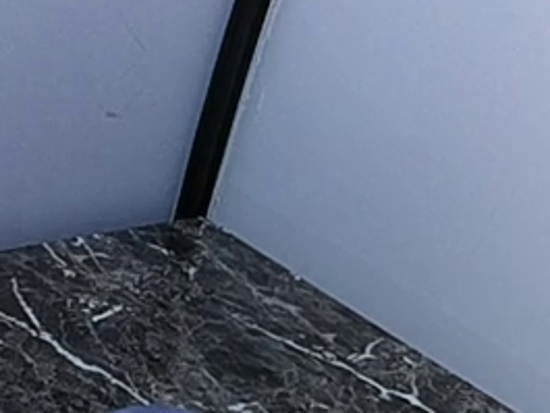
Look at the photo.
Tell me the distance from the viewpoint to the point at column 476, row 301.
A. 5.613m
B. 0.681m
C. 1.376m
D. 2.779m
B. 0.681m
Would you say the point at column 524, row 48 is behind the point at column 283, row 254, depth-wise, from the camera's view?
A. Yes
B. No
B. No
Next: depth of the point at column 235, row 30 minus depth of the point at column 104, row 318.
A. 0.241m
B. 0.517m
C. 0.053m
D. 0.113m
A. 0.241m
